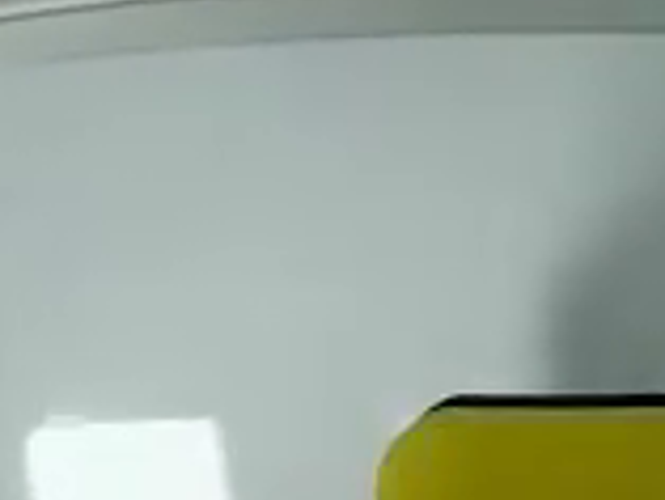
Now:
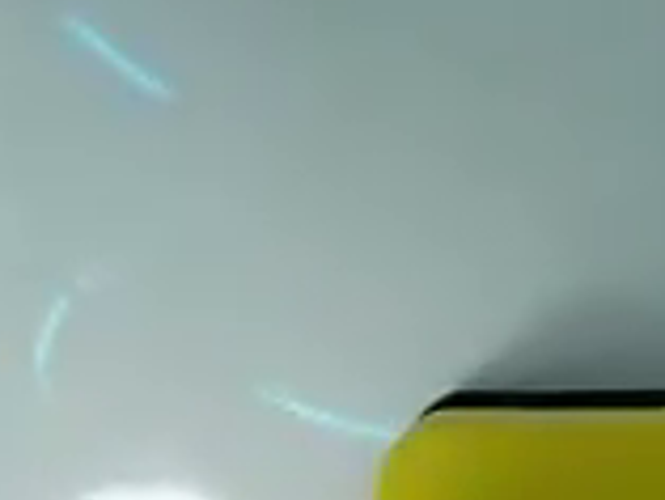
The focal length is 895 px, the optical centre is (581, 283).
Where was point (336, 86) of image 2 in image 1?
[484, 224]
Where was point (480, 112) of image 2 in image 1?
[600, 249]
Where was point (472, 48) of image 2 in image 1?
[593, 198]
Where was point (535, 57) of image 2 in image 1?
[642, 206]
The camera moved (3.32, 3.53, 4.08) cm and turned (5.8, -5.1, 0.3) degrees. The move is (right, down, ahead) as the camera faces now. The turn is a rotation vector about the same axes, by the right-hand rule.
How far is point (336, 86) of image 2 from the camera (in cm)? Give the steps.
Same point in image 1: (484, 224)
Lens distortion: too large to triangulate
Depth ~ 12.8 cm
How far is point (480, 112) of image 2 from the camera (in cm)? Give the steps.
Same point in image 1: (600, 249)
Lens distortion: small
Without the rotation = (600, 249) rotated by (-5.8, 5.1, -0.3) degrees = (680, 340)
Disparity in y = 340 - 112 = 228 px
Pixels from centre = 340 - 283 = 57 px
Depth = (focal length * move down - pixels from centre * move ahead) / disparity = (895 * 3.53 - 57 * 4.08) / 228 = (3159.35 - 232.56) / 228 = 2926.79 / 228 = 12.8 cm
